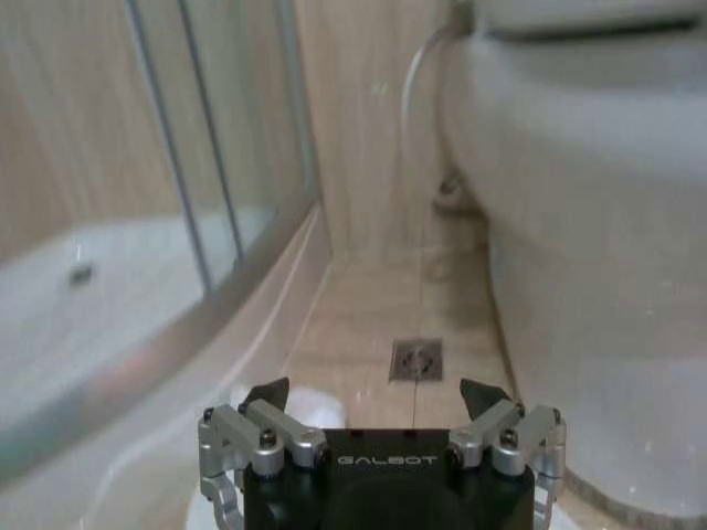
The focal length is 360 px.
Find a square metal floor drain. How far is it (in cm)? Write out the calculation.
Position in the image: (415, 361)
Edges: (392, 359), (442, 359)
Apparent size = 442 − 392 = 50 px
True size ≈ 9.4 cm
Depth = focal length × true size / apparent size = 360 × 9.4 / 50 = 67.7 cm
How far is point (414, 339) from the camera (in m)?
0.734
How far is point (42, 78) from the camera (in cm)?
100.1
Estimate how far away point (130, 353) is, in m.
0.500
